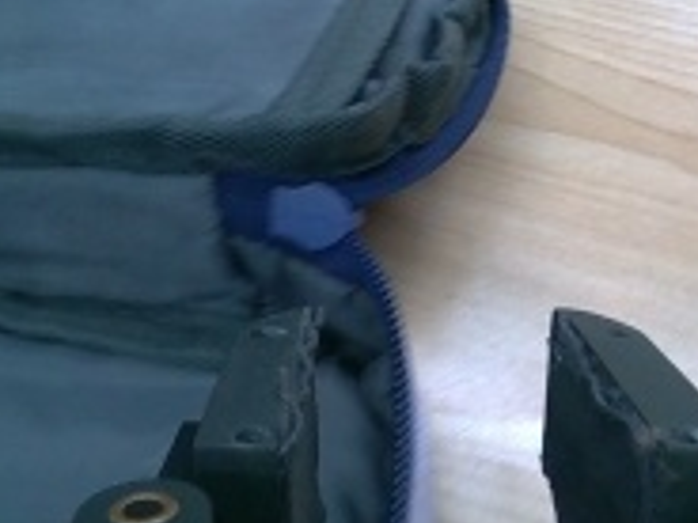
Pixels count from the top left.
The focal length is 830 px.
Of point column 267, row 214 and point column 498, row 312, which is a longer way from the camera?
Point column 498, row 312.
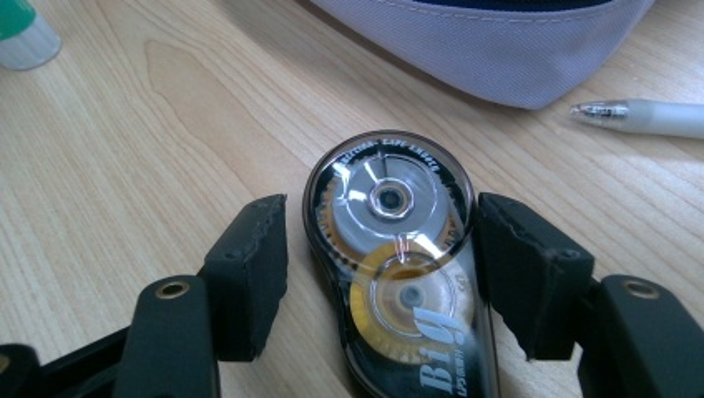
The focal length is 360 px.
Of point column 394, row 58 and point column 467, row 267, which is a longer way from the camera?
Point column 394, row 58.
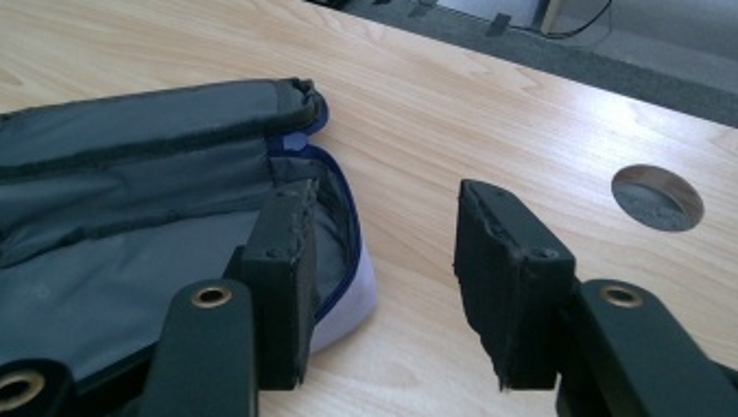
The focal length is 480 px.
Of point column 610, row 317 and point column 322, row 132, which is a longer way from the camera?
Point column 322, row 132.
